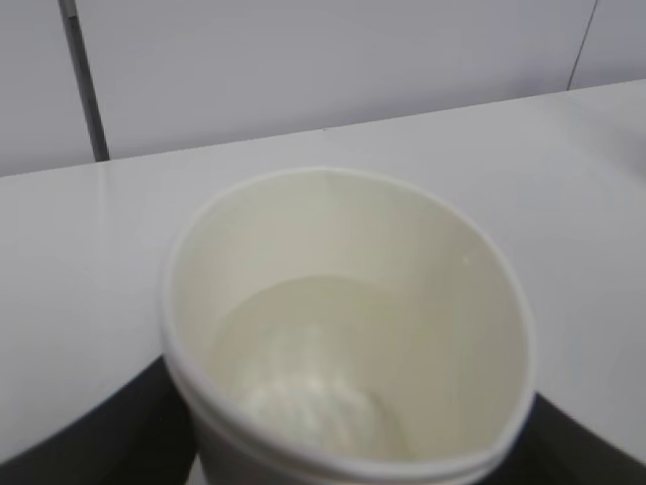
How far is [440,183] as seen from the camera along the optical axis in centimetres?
29.0

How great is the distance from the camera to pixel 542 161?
31.8cm

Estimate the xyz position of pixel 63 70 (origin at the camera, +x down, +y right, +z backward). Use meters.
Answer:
(-0.083, -0.139, -0.267)

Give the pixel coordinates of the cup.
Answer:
(343, 323)

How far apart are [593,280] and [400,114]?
198 millimetres

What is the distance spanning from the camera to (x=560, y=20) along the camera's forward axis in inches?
15.58

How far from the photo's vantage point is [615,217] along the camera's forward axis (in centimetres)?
27.0

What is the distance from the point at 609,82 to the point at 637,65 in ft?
0.111

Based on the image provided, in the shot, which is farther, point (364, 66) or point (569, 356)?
point (364, 66)

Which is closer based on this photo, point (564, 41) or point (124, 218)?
point (124, 218)

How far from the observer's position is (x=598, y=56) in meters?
0.435

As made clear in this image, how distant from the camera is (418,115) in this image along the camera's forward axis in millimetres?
367

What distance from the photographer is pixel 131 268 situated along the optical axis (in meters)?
0.219

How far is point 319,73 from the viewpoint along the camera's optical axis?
331 millimetres

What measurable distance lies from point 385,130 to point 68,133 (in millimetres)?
197

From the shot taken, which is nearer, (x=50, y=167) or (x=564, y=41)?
(x=50, y=167)

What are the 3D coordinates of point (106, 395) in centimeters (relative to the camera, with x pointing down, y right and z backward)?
(5.7, -7.3, -16.8)

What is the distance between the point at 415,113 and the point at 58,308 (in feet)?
0.932
